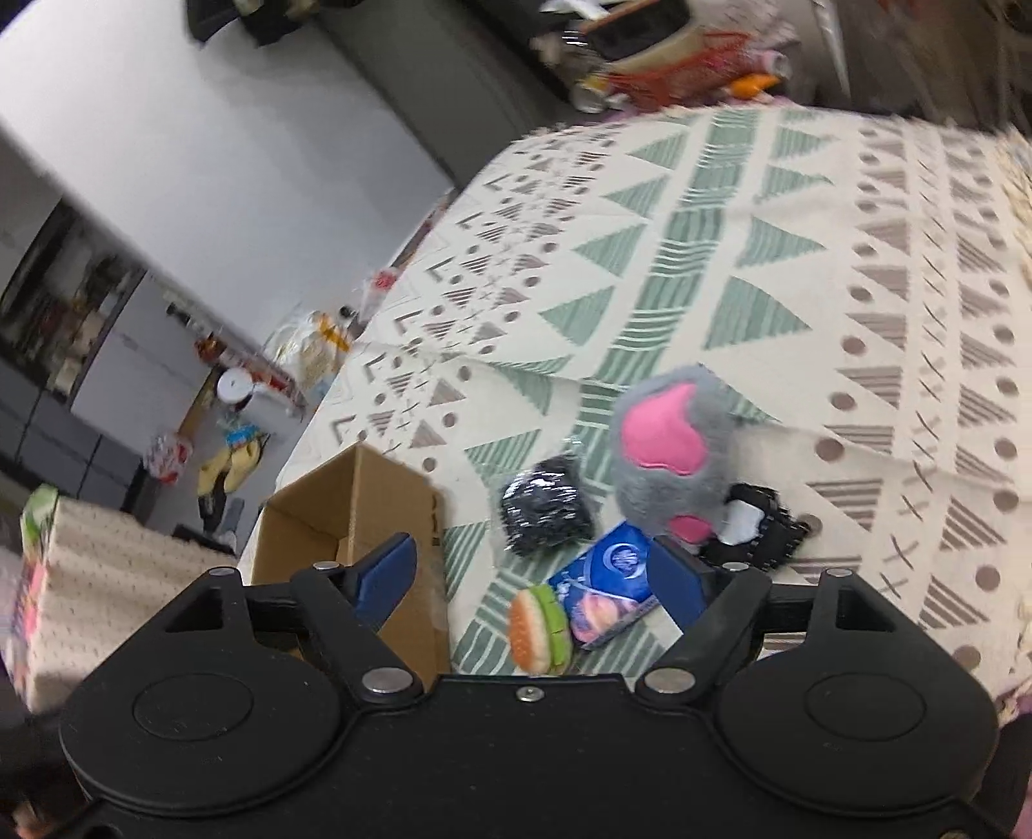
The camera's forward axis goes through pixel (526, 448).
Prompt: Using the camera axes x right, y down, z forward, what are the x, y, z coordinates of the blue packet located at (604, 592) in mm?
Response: 43, 97, 264

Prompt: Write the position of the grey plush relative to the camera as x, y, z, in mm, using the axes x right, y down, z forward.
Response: 61, 37, 238

